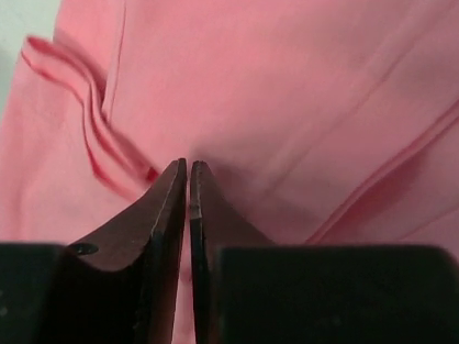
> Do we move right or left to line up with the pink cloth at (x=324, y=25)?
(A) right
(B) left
A
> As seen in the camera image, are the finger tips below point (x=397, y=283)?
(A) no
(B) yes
A
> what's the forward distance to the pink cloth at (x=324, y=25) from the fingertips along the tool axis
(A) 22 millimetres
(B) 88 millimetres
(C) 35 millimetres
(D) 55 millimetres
A
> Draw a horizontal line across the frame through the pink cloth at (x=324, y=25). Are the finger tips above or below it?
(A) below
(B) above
A
